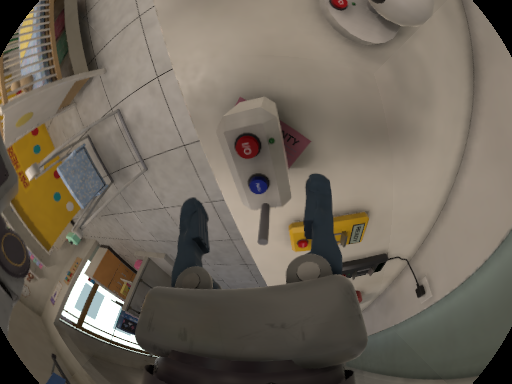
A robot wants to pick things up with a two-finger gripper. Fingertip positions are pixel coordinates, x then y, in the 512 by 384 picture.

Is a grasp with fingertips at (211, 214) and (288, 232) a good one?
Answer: No

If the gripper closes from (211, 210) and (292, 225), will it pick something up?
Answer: No

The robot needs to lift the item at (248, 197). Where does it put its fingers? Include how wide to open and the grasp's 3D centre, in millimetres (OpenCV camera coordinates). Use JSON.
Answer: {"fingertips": [[221, 164], [294, 151]], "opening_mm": 82, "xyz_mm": [1, -37, 185]}

